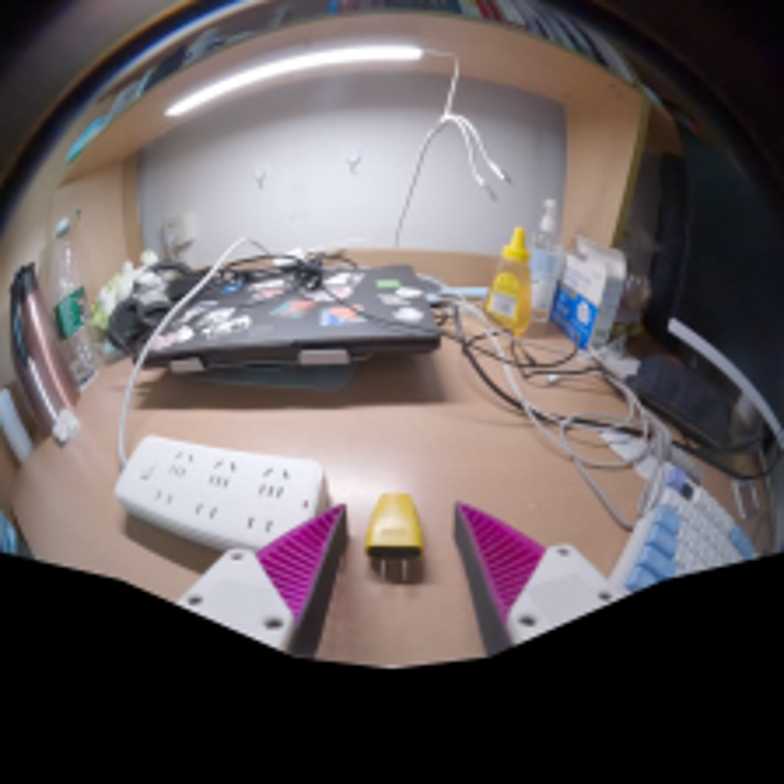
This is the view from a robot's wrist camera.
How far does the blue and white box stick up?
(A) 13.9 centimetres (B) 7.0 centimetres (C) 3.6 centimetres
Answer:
(A) 13.9 centimetres
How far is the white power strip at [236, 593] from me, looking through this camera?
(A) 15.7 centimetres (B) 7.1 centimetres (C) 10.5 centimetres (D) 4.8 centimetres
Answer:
(B) 7.1 centimetres
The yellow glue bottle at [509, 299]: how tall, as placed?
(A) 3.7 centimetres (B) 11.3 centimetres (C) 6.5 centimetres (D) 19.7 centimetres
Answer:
(B) 11.3 centimetres
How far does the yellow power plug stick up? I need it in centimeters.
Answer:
2.9 centimetres
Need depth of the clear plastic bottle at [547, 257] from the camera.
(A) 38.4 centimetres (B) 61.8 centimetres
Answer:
(A) 38.4 centimetres
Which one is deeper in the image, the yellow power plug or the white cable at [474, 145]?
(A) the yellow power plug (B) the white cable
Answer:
(B) the white cable
